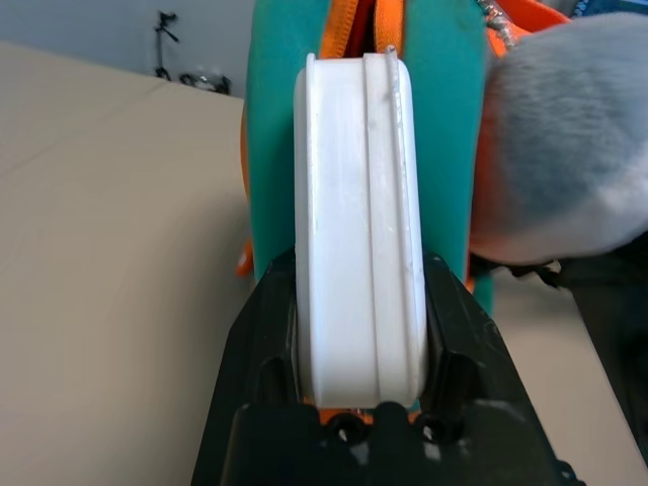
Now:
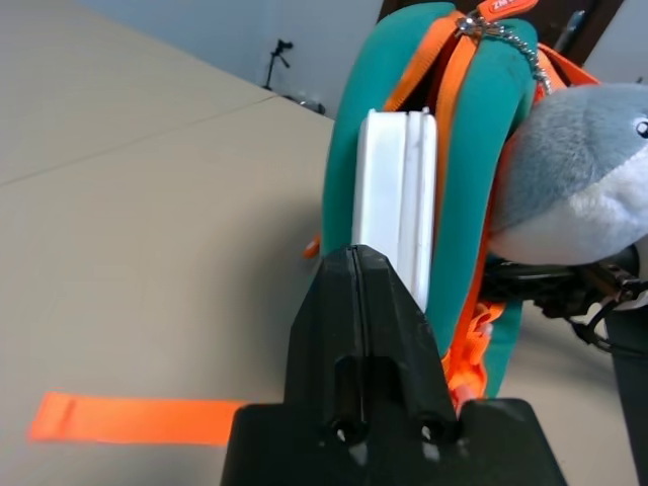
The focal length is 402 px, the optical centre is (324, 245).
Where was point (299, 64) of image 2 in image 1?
[190, 36]
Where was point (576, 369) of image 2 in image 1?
[539, 305]
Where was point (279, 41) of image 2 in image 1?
[160, 13]
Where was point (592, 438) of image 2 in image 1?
[570, 374]
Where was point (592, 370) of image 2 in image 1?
[554, 302]
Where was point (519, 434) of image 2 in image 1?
on the gripper
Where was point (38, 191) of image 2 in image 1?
out of view
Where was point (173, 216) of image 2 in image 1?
[76, 257]
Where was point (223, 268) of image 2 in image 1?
[151, 306]
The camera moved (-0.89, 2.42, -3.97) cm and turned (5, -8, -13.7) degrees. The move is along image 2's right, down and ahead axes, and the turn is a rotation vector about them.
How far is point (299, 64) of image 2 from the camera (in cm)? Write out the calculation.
Match in image 1: (190, 36)
Lens distortion: small
With the camera's turn undone = (190, 36) rotated by (-5, 8, 13.7) degrees = (299, 66)
Parallax in y = 66 - 64 = 2 px, too small to triangulate
Depth by eye ≈ 239.9 cm
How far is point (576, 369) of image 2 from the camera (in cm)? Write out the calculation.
Match in image 1: (539, 305)
Lens distortion: small
With the camera's turn undone = (539, 305) rotated by (-5, 8, 13.7) degrees = (595, 411)
Parallax in y = 411 - 369 = 42 px
Pixels from centre = 411 - 245 = 166 px
Depth = (focal length × move down - pixels from centre × move ahead) / parallax = (402 × 2.42 - 166 × (-3.97)) / 42 = (972.84 - (-659.02)) / 42 = 1631.86 / 42 = 38.9 cm
